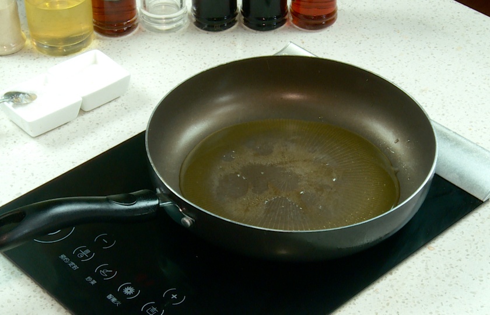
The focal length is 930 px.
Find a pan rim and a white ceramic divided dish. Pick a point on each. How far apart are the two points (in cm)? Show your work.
Pan rim: pixel (280, 230), depth ≈ 81.1 cm
White ceramic divided dish: pixel (91, 78), depth ≈ 106.7 cm
Difference across the image ≈ 25.7 cm
Depth difference = 106.7 - 81.1 = 25.6 cm
Straight-line distance = √(difference across the image² + depth difference²) = √(25.7² + 25.6²) = 36.3 cm
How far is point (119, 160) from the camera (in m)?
0.990
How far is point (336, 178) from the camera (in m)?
0.961
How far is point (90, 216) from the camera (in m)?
0.829
